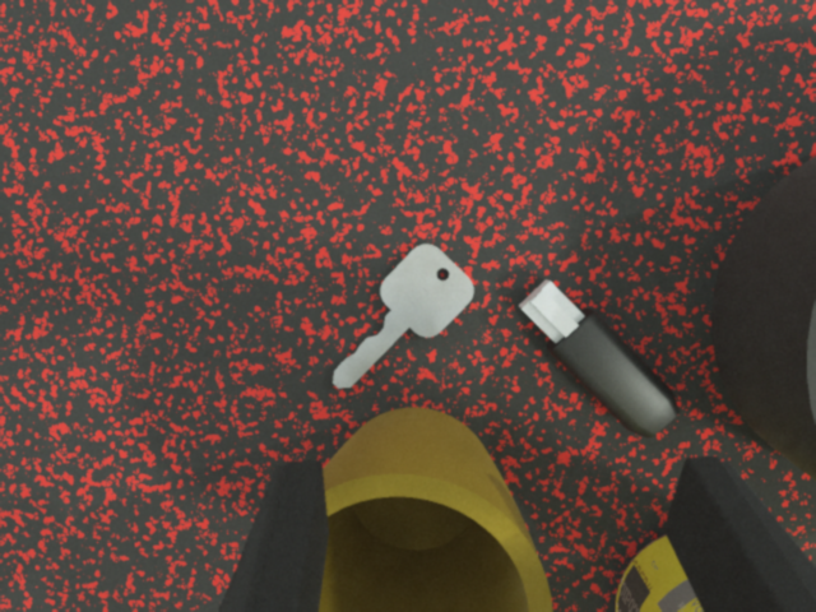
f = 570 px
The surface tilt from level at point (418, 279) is 0 deg.
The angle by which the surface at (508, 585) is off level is 86 deg.
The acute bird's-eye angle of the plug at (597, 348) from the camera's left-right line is 45 deg.
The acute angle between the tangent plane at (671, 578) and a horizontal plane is 90 deg.
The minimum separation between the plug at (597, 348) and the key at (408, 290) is 1.4cm.
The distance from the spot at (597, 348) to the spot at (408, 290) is 5.9cm.
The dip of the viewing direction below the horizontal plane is 82 deg.
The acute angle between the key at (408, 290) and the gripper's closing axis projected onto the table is 46 deg.
